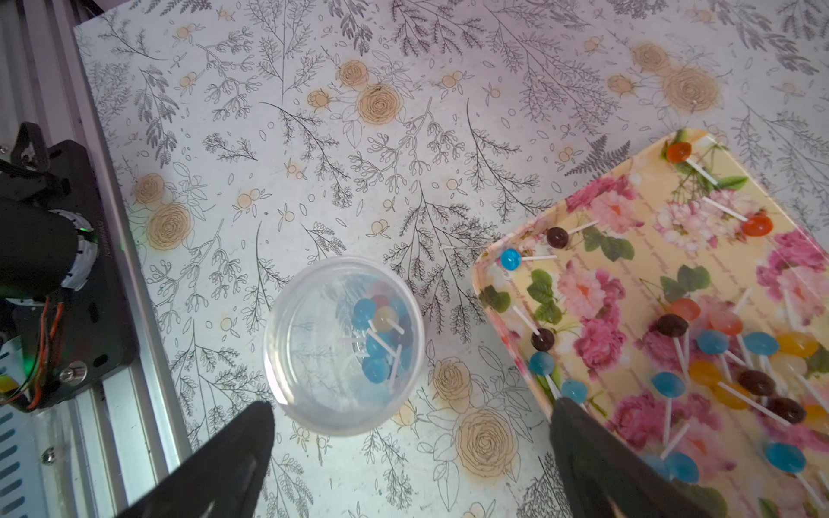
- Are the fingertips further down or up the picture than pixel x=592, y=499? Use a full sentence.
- In the picture, the fingertips appear further up.
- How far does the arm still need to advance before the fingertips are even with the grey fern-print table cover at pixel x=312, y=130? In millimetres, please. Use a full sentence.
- The forward offset of the grey fern-print table cover at pixel x=312, y=130 from the gripper's fingertips along the gripper's pointing direction is 211 millimetres.
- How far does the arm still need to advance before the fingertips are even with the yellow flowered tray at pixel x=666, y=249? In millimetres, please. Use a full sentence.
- The forward offset of the yellow flowered tray at pixel x=666, y=249 from the gripper's fingertips along the gripper's pointing direction is 128 millimetres.
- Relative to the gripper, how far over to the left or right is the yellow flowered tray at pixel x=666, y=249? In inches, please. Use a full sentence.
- To line the gripper up with the yellow flowered tray at pixel x=666, y=249, it needs to move 7.3 inches to the right.
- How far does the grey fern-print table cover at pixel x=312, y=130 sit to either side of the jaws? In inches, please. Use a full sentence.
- The arm's lateral step to align the jaws with the grey fern-print table cover at pixel x=312, y=130 is 3.5 inches to the left.
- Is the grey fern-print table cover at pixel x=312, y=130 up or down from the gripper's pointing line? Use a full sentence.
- In gripper coordinates, pointing straight at the grey fern-print table cover at pixel x=312, y=130 requires the gripper to move up.
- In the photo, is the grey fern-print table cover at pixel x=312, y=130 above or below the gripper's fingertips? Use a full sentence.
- The grey fern-print table cover at pixel x=312, y=130 appears above the gripper's fingertips in the photo.
